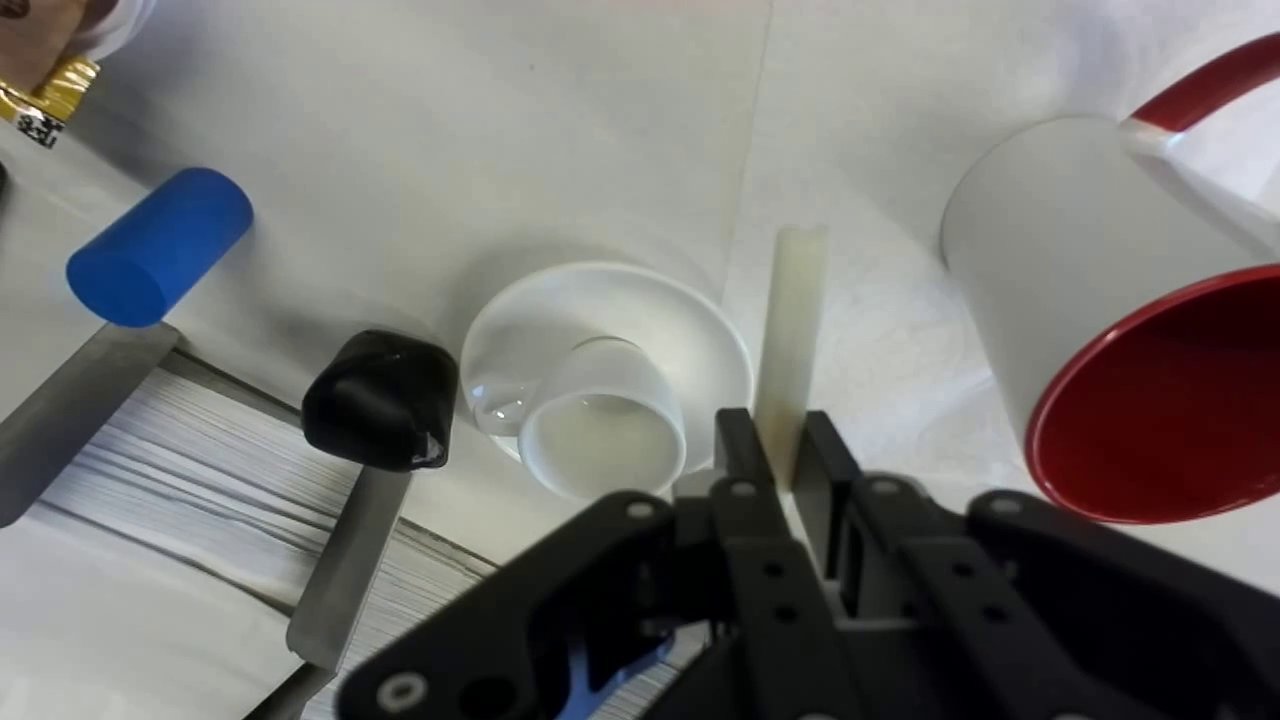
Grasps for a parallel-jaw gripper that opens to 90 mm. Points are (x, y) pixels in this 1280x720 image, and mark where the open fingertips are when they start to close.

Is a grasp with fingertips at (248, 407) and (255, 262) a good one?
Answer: No

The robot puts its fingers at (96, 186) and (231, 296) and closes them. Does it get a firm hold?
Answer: Yes

